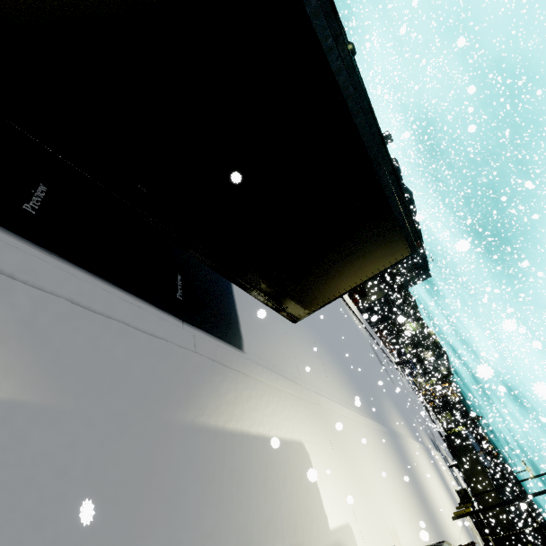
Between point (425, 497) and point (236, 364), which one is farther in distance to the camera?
point (425, 497)

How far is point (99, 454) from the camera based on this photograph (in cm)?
258

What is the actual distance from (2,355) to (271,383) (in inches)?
187

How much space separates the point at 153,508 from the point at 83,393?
51.0 inches

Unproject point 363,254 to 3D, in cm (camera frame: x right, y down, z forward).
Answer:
(155, -30, 493)

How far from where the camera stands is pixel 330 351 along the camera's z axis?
14.3 m

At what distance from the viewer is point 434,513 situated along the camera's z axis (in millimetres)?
14174

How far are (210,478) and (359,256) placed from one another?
3883 mm

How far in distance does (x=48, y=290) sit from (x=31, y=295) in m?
0.16

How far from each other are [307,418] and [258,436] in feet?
8.42

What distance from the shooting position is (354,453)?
28.0 feet

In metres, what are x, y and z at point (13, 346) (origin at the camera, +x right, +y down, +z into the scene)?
(-2.23, 0.64, 2.47)

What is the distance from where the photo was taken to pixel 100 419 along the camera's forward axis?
2.75 meters

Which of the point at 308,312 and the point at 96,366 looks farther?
the point at 308,312

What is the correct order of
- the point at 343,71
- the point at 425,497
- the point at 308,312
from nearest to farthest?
1. the point at 343,71
2. the point at 308,312
3. the point at 425,497

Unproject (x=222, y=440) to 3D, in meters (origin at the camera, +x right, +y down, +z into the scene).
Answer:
(-0.71, 2.37, 4.02)

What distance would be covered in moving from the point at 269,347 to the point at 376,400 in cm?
1382

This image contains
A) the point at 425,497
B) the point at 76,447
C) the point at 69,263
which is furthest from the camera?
the point at 425,497

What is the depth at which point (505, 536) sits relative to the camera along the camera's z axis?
88.9 ft

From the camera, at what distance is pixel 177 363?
4057mm

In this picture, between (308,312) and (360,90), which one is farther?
(308,312)

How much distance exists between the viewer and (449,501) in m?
21.2

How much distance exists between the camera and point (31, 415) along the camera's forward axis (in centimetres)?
231
